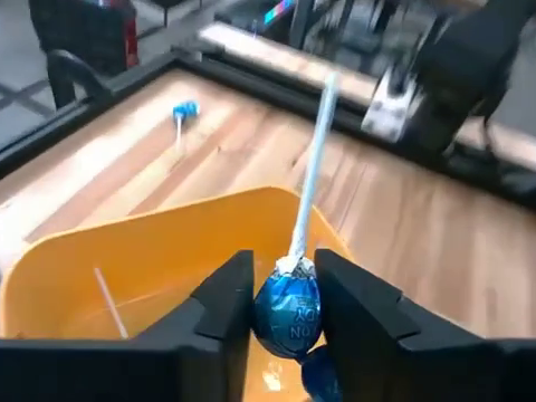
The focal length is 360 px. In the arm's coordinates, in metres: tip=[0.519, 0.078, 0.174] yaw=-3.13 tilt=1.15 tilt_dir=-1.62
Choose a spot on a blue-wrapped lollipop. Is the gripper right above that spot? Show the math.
Blue-wrapped lollipop: at (287, 303)
Spot straight below the gripper: (289, 267)
Gap right in the picture ≈ -0.004 m
Gap up in the picture ≈ -0.019 m
Picture right, in the arm's axes = (cos(yaw), sin(yaw)) = (cos(-3.13), sin(-3.13)) = (-1.000, -0.012)
Picture up, in the arm's axes = (-sin(yaw), cos(yaw)) = (0.012, -1.000)
Move = gap right × picture right + gap up × picture up = -0.004 × (-1.000, -0.012) + (-0.019) × (0.012, -1.000) = (0.004, 0.019) m
New position = tip + move = (0.519, 0.078) + (0.004, 0.019) = (0.523, 0.097) m
Distance to move = √(0.004² + 0.019²) = 0.019 m
Lined up (within 0.02 m)? 0.019 < 0.02, so yes
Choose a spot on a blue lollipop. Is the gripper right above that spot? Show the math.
Blue lollipop: at (184, 111)
Spot straight below the gripper: (289, 267)
Gap right in the picture ≈ -0.080 m
Gap up in the picture ≈ 0.340 m
Picture right, in the arm's axes = (cos(yaw), sin(yaw)) = (cos(-3.13), sin(-3.13)) = (-1.000, -0.012)
Picture up, in the arm's axes = (-sin(yaw), cos(yaw)) = (0.012, -1.000)
Move = gap right × picture right + gap up × picture up = -0.080 × (-1.000, -0.012) + 0.340 × (0.012, -1.000) = (0.084, -0.339) m
New position = tip + move = (0.519, 0.078) + (0.084, -0.339) = (0.603, -0.261) m
Distance to move = √(0.084² + (-0.339)²) = 0.349 m
Lined up (within 0.02 m)? 0.349 ≥ 0.02, so no
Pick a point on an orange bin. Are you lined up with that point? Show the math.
Orange bin: at (155, 251)
Spot straight below the gripper: (289, 267)
Gap right in the picture ≈ -0.067 m
Gap up in the picture ≈ 0.101 m
Picture right, in the arm's axes = (cos(yaw), sin(yaw)) = (cos(-3.13), sin(-3.13)) = (-1.000, -0.012)
Picture up, in the arm's axes = (-sin(yaw), cos(yaw)) = (0.012, -1.000)
Move = gap right × picture right + gap up × picture up = -0.067 × (-1.000, -0.012) + 0.101 × (0.012, -1.000) = (0.068, -0.100) m
New position = tip + move = (0.519, 0.078) + (0.068, -0.100) = (0.587, -0.022) m
Distance to move = √(0.068² + (-0.100)²) = 0.121 m
Lined up (within 0.02 m)? 0.121 ≥ 0.02, so no
